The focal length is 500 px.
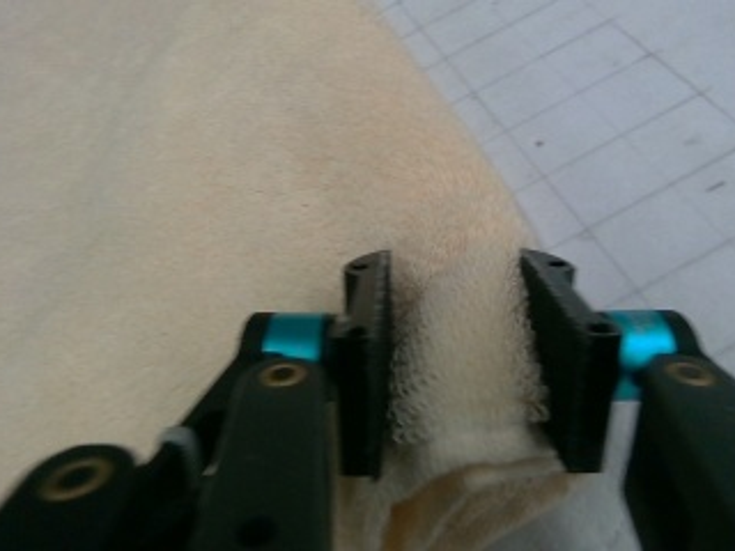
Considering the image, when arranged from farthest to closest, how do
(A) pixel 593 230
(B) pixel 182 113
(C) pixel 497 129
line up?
(B) pixel 182 113, (C) pixel 497 129, (A) pixel 593 230

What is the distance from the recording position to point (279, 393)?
6.6cm

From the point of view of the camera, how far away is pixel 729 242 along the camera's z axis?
0.352ft

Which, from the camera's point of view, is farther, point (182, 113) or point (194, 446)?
point (182, 113)

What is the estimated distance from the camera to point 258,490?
0.05 m

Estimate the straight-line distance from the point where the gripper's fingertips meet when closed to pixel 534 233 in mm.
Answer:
28

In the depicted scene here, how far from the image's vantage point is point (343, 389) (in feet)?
0.25

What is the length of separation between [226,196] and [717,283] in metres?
0.13

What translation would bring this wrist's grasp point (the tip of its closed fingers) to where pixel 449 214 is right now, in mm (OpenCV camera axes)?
(2, -20, 3)

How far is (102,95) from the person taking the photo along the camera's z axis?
207 millimetres

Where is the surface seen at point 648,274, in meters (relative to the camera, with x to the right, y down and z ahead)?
(0.064, 0.000, 0.110)

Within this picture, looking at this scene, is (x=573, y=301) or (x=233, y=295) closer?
(x=573, y=301)

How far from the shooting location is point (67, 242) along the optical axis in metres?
0.17

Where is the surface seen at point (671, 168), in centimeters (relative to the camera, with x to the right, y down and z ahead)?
(7.6, -2.7, 12.0)

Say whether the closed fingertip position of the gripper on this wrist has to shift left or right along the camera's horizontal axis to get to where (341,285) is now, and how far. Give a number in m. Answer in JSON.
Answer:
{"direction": "left", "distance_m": 0.023}

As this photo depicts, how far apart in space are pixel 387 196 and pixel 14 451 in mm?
109

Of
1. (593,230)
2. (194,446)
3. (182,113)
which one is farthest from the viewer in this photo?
(182,113)

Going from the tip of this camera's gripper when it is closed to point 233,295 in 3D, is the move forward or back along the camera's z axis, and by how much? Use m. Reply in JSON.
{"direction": "forward", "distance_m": 0.021}

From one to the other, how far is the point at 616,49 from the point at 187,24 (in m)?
0.16

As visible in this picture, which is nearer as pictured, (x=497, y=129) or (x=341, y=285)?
(x=341, y=285)

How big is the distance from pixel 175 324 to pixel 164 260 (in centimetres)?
2.6

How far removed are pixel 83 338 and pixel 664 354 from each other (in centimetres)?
14.3

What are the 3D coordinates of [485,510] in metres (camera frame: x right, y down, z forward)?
(0.020, 0.039, 0.082)

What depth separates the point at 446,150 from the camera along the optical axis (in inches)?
5.14

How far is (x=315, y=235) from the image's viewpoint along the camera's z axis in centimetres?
13.2

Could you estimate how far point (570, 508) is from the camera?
0.260 feet

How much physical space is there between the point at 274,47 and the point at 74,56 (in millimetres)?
106
